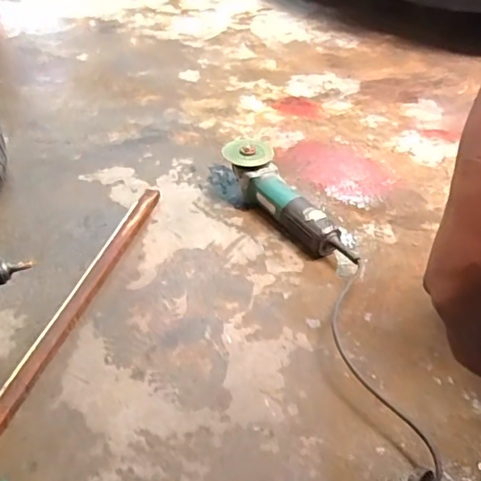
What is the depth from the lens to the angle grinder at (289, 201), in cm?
87.7
